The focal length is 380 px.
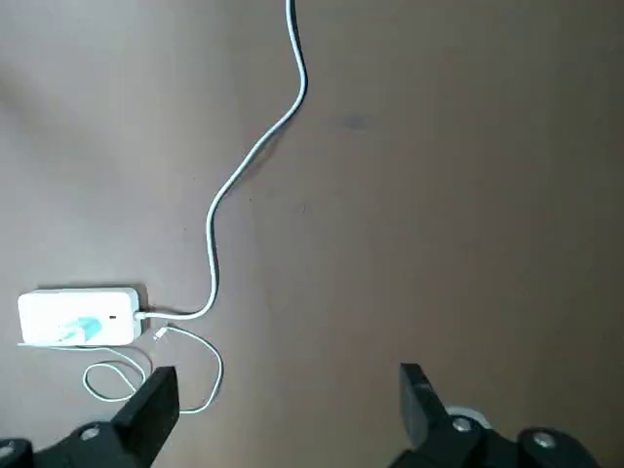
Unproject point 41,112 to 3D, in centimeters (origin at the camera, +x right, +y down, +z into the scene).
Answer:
(-42.4, -19.2, 58.4)

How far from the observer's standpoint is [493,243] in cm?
59.2

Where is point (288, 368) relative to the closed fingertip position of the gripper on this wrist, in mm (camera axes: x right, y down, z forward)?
(-33, 166, 472)

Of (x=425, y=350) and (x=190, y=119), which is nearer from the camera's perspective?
(x=190, y=119)

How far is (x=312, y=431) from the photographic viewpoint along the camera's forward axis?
2.105ft

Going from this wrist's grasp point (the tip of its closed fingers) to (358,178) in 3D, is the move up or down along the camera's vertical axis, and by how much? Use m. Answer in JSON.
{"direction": "up", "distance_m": 0.143}

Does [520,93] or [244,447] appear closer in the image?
[520,93]

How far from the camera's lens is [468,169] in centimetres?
57.9

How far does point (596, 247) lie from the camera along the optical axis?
0.589 m

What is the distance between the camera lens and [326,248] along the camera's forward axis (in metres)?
0.601

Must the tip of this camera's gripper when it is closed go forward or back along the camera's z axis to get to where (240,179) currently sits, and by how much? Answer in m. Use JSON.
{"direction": "forward", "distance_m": 0.434}

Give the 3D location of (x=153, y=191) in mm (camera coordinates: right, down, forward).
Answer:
(-253, -70, 595)

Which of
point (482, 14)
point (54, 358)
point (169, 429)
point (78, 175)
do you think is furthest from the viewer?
point (54, 358)

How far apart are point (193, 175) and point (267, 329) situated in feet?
0.900

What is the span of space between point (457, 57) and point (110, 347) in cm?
72.2

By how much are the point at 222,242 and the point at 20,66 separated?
407 millimetres

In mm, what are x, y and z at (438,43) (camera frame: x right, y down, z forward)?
(185, -286, 556)

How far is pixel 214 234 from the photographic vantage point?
602 mm

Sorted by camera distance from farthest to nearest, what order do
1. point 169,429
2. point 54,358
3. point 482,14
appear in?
1. point 54,358
2. point 482,14
3. point 169,429

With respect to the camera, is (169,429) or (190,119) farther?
(190,119)

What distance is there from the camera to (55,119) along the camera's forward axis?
58.4cm

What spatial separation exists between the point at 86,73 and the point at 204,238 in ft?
1.013

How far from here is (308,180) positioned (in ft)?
1.928

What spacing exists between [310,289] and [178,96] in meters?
0.363

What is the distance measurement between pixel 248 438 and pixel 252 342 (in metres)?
0.174

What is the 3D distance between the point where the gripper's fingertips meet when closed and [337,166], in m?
0.460

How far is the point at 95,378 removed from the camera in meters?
0.639
